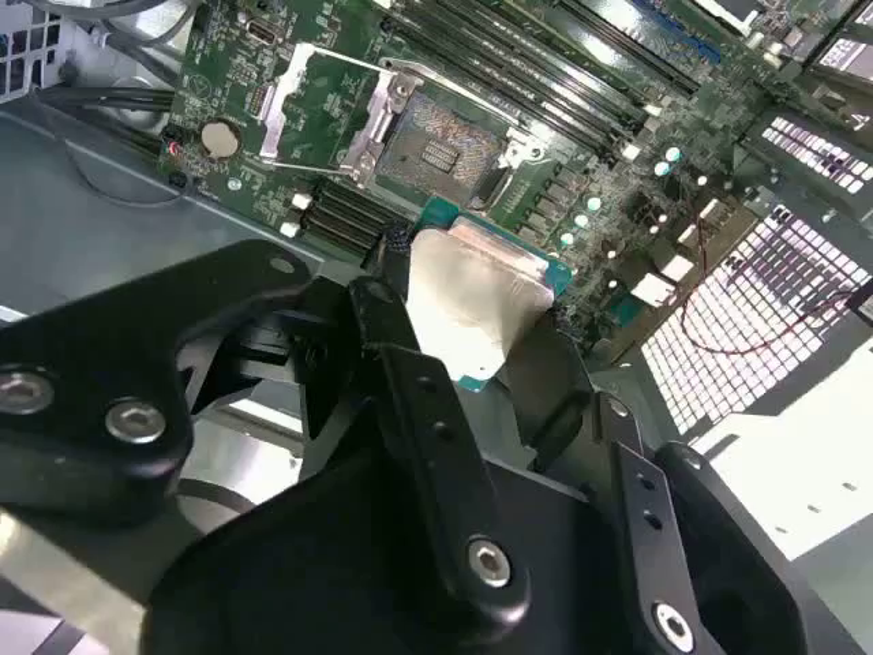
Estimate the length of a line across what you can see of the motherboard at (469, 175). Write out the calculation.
True span ≈ 32.5 cm
Endpoints: (176, 175), (733, 175)
Span in pixels = 733 - 176 = 557 px
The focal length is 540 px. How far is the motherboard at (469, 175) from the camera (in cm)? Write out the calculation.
Depth = focal length * true span / span in pixels = 540 * 32.5 / 557 = 31.5 cm
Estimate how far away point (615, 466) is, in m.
0.094
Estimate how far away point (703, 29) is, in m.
0.264
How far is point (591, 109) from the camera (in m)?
0.291
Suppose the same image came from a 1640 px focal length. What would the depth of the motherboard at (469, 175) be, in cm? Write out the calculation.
Depth = focal length * true span / span in pixels = 1640 * 32.5 / 557 = 95.7 cm
